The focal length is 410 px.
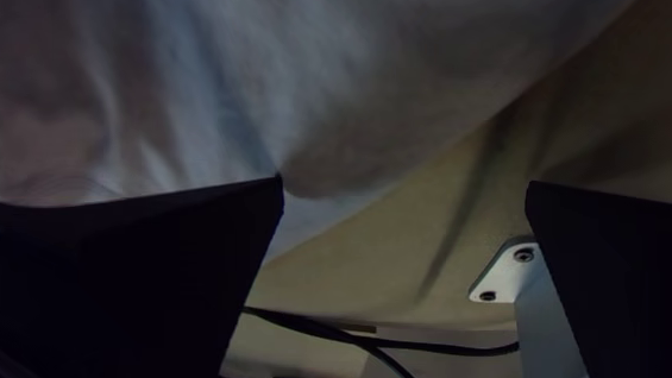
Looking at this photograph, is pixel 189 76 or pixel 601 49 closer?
pixel 601 49

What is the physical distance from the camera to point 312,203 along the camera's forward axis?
12.9 cm

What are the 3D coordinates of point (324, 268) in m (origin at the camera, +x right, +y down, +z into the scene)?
(-0.006, 0.033, 0.171)

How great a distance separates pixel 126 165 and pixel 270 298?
111 millimetres

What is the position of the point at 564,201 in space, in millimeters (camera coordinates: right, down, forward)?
(50, 5, 82)

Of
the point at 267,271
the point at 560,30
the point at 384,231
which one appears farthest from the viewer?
the point at 267,271

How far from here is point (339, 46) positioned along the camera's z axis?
0.266ft

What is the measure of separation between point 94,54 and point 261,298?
0.505 feet

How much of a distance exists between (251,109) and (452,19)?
0.176 feet

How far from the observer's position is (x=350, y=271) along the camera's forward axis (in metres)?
0.171

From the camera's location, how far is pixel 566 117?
0.090 m

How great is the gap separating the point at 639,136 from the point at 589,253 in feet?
0.154

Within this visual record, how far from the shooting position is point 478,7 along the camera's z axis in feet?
0.225

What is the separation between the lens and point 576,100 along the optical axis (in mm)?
86

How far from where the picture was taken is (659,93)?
7.9 centimetres

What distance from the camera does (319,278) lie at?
0.180 meters

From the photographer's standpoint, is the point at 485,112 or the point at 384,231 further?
the point at 384,231

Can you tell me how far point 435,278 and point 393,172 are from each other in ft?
0.247

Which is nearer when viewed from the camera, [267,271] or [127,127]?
[127,127]

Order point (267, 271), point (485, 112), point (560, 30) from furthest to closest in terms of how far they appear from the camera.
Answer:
point (267, 271) > point (485, 112) > point (560, 30)

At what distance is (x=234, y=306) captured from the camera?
3.59 inches

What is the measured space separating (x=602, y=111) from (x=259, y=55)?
8.6 centimetres

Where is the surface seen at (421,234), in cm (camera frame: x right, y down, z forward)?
(2.9, 1.6, 14.0)
